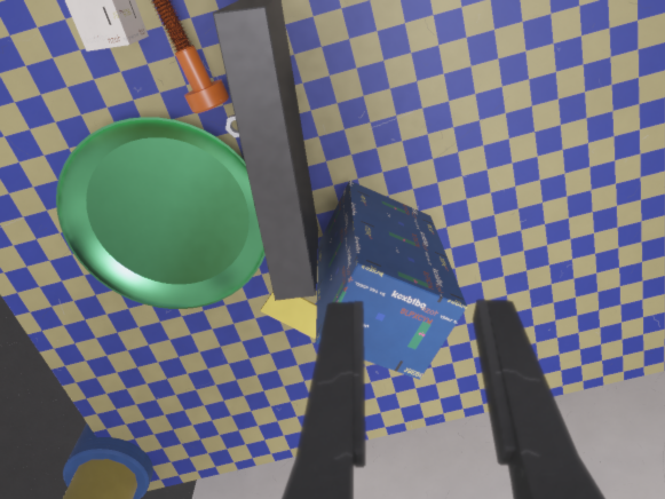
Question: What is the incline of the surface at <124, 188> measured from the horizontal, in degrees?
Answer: ~0°

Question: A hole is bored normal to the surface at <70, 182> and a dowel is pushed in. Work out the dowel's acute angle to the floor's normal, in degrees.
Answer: ~35°

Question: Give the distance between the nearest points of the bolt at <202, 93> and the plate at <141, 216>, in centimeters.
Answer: ~1.1 cm

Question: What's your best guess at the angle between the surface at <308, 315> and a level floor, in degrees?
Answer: ~0°

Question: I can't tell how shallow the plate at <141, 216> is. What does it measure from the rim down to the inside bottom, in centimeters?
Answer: ~1.2 cm

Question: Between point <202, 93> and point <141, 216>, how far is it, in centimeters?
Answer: ~13.2 cm

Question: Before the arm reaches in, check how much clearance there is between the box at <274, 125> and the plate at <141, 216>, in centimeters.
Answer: ~0.8 cm

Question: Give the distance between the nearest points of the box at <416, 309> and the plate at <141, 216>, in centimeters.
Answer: ~4.4 cm

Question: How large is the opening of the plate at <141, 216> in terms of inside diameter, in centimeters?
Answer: ~17.2 cm

